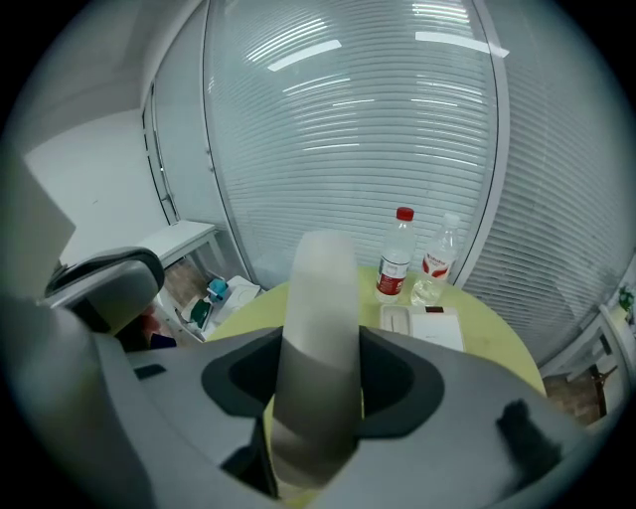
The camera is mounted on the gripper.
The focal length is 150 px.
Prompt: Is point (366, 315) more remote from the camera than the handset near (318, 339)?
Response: Yes.

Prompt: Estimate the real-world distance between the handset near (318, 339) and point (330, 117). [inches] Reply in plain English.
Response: distance from the handset near (318, 339) to point (330, 117) is roughly 20.5 inches

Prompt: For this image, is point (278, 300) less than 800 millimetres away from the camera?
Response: Yes.

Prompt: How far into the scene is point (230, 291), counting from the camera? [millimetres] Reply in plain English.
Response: The z-distance from the camera to point (230, 291) is 735 millimetres.

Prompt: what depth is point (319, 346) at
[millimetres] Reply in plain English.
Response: The depth of point (319, 346) is 90 millimetres.

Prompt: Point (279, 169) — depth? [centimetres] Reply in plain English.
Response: The distance between the lens and point (279, 169) is 51.3 centimetres.

